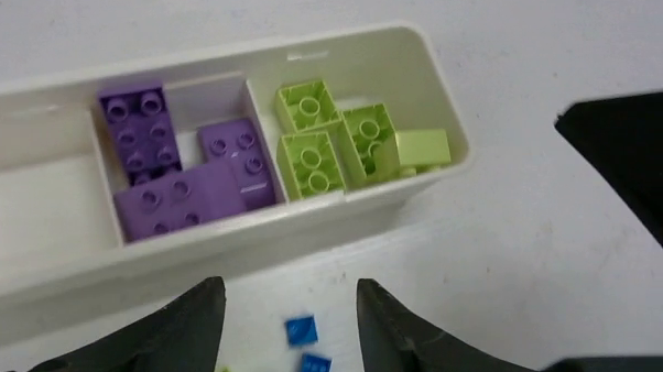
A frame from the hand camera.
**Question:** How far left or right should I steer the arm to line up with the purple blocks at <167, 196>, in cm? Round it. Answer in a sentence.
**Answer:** The left/right displacement of the purple blocks at <167, 196> relative to the tool tip is 6 centimeters to the left.

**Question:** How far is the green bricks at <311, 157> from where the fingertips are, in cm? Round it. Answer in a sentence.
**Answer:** The straight-line distance between the gripper tips and the green bricks at <311, 157> is 13 centimeters.

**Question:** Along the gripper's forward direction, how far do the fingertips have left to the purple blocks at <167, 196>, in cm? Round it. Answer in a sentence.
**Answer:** The approach depth from the fingertips to the purple blocks at <167, 196> is about 7 centimeters.

